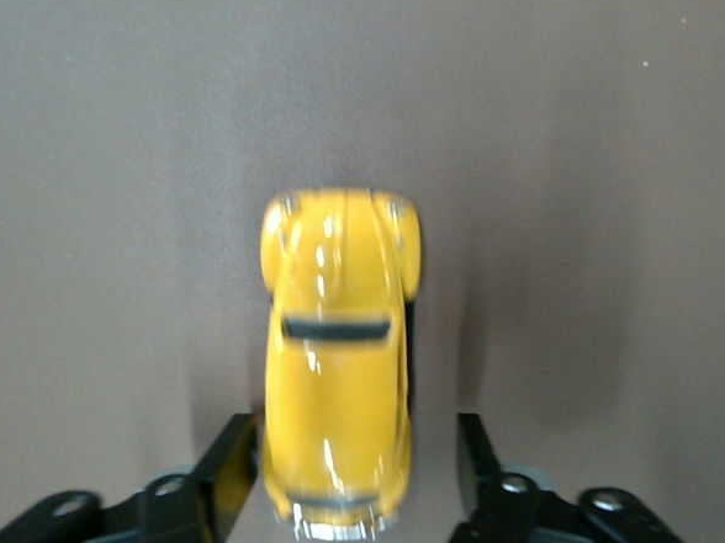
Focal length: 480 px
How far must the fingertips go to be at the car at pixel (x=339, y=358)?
It's 50 millimetres.

